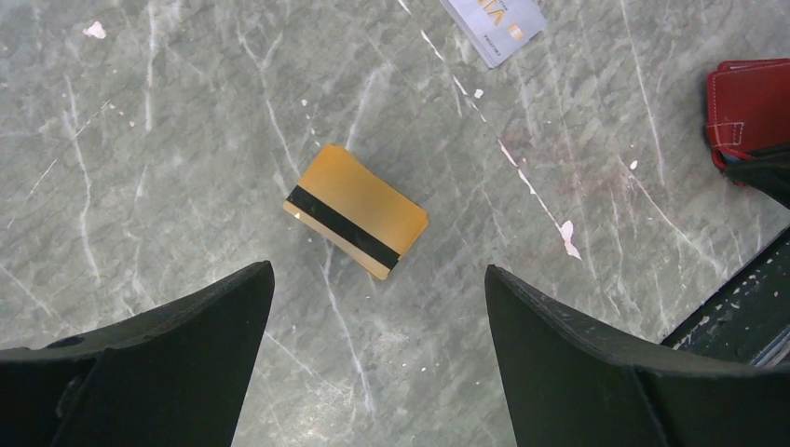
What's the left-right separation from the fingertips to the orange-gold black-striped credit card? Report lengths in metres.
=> 0.031 to the left
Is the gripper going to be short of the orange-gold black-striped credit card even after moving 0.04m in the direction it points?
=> yep
